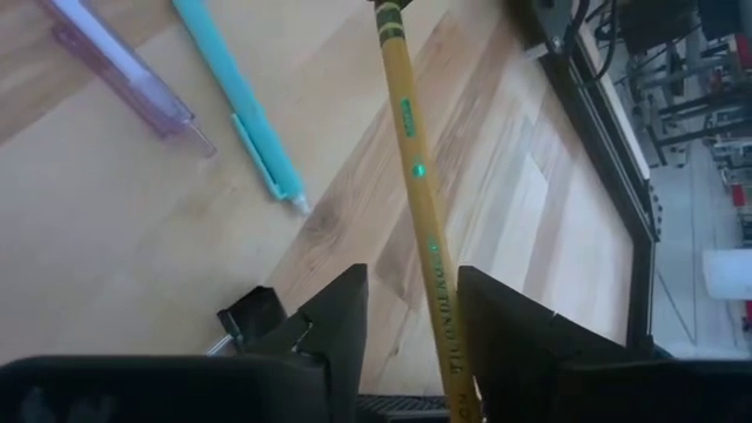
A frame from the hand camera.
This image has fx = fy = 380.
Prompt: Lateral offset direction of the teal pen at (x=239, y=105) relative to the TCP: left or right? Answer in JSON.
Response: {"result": "left"}

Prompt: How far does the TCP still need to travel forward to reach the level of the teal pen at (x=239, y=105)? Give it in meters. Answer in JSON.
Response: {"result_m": 0.057}

